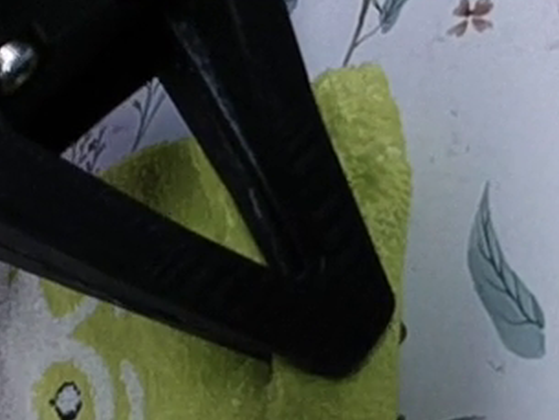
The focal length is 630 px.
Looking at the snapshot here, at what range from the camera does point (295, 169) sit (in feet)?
0.289

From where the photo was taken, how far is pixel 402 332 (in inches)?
4.27

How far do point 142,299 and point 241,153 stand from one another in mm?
25

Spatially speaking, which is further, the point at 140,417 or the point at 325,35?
the point at 325,35

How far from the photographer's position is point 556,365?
0.091 m

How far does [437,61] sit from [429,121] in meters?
0.014

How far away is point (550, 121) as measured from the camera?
0.106 meters

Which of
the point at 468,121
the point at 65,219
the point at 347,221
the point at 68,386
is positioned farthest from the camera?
the point at 68,386

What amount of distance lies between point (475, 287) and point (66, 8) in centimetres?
7.8

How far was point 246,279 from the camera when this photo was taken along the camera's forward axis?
0.272 feet

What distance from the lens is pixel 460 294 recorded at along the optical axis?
105 millimetres

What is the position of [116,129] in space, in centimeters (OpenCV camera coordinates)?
(-4.7, -2.4, 17.6)

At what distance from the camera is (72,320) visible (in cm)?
14.3

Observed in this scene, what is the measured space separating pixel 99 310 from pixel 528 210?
0.310ft

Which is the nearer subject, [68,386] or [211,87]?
[211,87]

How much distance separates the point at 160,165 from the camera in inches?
5.50

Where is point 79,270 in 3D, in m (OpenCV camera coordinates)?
(-0.026, 0.007, 0.078)

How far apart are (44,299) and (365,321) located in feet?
0.309

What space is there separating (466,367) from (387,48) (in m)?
0.070

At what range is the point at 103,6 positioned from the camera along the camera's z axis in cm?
7.1

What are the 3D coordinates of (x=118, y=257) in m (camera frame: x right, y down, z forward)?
(-0.020, 0.006, 0.074)

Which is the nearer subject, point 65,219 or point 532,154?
point 65,219

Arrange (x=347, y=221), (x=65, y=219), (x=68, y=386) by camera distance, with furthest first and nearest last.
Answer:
1. (x=68, y=386)
2. (x=347, y=221)
3. (x=65, y=219)
